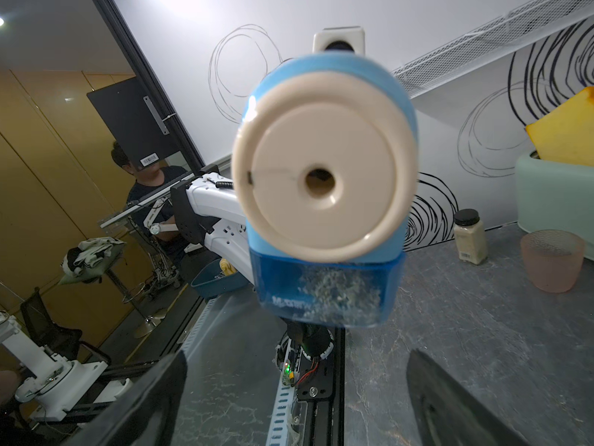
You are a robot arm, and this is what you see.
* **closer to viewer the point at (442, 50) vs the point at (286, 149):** point at (286, 149)
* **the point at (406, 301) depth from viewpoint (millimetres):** 534
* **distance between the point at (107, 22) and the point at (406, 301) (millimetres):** 906
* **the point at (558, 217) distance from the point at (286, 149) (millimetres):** 602
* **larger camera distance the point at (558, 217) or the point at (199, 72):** point at (199, 72)
